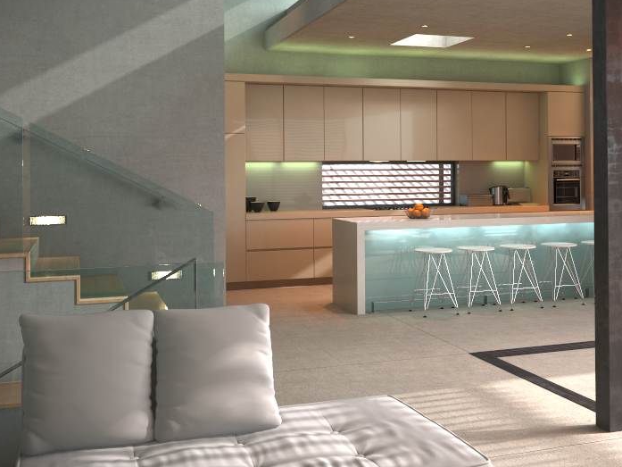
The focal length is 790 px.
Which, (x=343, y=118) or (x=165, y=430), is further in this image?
(x=343, y=118)

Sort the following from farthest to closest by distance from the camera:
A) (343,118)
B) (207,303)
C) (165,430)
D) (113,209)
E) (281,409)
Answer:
(343,118) > (113,209) > (207,303) > (281,409) > (165,430)

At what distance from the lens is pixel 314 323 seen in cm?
739

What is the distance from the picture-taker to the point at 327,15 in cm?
769

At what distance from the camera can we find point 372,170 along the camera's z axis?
35.1 feet

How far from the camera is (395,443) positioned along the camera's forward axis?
2.99 meters

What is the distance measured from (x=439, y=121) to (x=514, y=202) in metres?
1.70

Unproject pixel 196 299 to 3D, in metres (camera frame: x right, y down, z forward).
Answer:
(-0.54, 0.31, 3.85)

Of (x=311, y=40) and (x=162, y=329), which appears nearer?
(x=162, y=329)

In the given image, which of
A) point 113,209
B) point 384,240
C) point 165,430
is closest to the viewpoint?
point 165,430

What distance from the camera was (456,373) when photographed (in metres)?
5.51

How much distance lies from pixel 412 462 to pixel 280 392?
8.06ft

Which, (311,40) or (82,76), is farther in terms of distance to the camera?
(311,40)

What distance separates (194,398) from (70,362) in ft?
1.57

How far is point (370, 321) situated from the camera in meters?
7.42

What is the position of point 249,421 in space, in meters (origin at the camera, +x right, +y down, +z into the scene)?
(-0.24, 0.73, 3.17)

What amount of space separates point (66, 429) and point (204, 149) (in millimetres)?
4502

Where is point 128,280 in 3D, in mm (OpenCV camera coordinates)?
(-845, 215, 3759)

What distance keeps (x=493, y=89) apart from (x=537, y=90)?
2.13 feet

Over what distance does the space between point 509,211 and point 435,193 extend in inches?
42.9

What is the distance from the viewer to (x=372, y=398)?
3.63 metres

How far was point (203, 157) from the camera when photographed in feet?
23.8

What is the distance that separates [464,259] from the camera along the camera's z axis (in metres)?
8.25
